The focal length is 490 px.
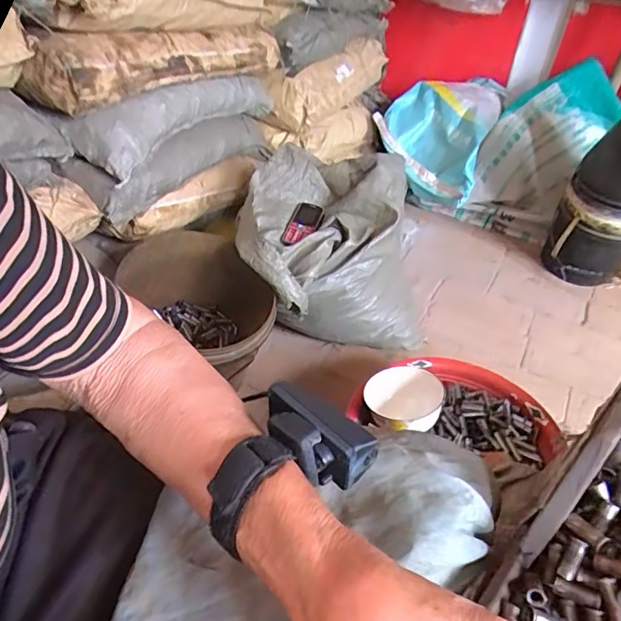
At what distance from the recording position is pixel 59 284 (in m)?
0.279

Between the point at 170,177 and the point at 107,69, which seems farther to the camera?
the point at 170,177

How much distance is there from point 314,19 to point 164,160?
526 millimetres

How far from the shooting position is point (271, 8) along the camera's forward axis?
1.004 m

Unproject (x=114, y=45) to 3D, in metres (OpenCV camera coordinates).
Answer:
(-0.308, -0.415, 0.767)

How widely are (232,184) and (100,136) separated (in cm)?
32.3

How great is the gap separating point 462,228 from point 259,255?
2.853 feet

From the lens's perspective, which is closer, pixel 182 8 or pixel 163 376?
pixel 163 376

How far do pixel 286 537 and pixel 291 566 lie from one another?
0.013 meters

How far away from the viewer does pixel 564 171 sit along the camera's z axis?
149.4cm

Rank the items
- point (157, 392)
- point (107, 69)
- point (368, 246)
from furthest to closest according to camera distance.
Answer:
point (368, 246) > point (107, 69) > point (157, 392)

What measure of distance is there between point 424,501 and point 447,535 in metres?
0.025

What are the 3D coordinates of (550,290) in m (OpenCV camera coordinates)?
(0.645, -0.055, 1.310)

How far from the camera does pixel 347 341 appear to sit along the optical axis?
3.504 ft

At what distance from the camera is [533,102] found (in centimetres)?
142.5

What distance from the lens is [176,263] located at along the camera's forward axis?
93.5 cm

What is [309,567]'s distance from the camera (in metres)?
0.213

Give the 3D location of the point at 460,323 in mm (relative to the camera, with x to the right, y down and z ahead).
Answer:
(373, 33, 1215)

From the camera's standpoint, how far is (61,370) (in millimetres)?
299

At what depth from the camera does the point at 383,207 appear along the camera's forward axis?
909 mm

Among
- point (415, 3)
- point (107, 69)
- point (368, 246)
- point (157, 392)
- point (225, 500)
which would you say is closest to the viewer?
point (225, 500)

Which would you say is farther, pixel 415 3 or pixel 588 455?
pixel 415 3

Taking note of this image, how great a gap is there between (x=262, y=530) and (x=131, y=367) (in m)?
0.135
